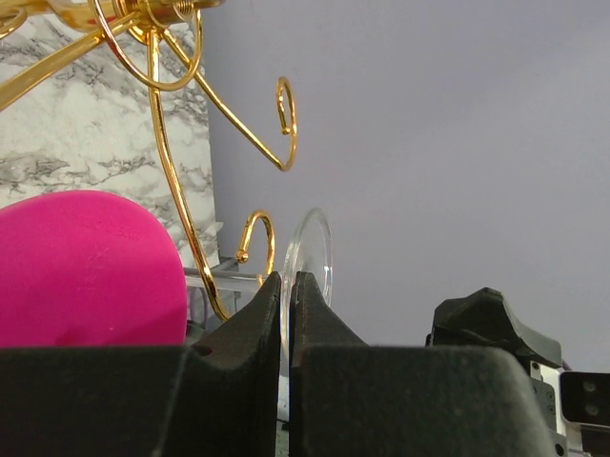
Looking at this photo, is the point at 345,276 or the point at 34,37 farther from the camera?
the point at 345,276

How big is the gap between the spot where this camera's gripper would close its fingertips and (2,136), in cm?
38.9

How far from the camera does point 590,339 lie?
1.928 ft

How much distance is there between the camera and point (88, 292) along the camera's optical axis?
0.085 metres

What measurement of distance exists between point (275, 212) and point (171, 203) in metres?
0.209

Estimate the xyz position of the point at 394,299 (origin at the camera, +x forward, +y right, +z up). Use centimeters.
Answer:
(69.4, 15.9, -12.3)

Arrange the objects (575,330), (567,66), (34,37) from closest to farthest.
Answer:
(34,37) → (567,66) → (575,330)

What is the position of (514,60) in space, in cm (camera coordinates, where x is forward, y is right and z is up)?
(54.7, 30.4, 25.6)

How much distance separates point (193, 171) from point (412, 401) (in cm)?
67.5

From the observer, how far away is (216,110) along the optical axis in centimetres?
73.5

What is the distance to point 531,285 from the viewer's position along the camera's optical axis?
0.602 meters

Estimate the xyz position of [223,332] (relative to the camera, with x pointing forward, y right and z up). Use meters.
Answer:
(0.085, -0.019, -0.023)

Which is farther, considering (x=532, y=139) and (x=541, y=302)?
(x=541, y=302)

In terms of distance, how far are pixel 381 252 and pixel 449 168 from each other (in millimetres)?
187

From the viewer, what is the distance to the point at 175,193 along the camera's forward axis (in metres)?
0.139

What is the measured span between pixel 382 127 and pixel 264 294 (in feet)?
1.890

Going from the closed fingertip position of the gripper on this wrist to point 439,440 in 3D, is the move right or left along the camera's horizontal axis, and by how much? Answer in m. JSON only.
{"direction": "right", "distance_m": 0.017}

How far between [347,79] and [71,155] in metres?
0.439

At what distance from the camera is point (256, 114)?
0.714m

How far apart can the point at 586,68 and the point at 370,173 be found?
1.111 feet

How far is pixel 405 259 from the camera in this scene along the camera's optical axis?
0.669 m

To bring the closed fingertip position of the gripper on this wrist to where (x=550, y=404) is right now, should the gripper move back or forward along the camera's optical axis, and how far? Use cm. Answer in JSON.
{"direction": "forward", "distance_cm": 13.5}

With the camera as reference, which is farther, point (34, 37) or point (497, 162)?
point (497, 162)

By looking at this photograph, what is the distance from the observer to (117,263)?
0.090 m

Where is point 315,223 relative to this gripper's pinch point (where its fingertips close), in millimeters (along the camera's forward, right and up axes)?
(6, 10, 23)

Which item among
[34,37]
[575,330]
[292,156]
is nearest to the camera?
[292,156]

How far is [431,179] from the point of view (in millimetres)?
625
